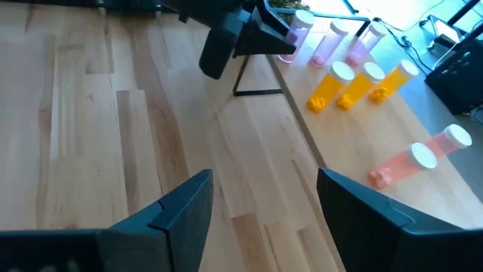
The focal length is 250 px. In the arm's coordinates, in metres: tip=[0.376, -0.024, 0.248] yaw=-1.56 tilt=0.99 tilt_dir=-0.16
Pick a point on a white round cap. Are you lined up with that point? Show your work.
White round cap: at (423, 156)
Spot straight below the gripper: (203, 260)
Error right in the picture ≈ 0.176 m
Error up in the picture ≈ 0.069 m
Picture right, in the arm's axes = (cos(yaw), sin(yaw)) = (cos(-1.56), sin(-1.56)) = (0.011, -1.000)
Picture up, in the arm's axes = (-sin(yaw), cos(yaw)) = (1.000, 0.011)
Move = error right × picture right + error up × picture up = 0.176 × (0.011, -1.000) + 0.069 × (1.000, 0.011) = (0.071, -0.175) m
Target = tip + move = (0.376, -0.024) + (0.071, -0.175) = (0.447, -0.199) m
Length of the move = √(0.071² + (-0.175)²) = 0.189 m
Lined up (within 0.02 m)? 0.189 ≥ 0.02, so no
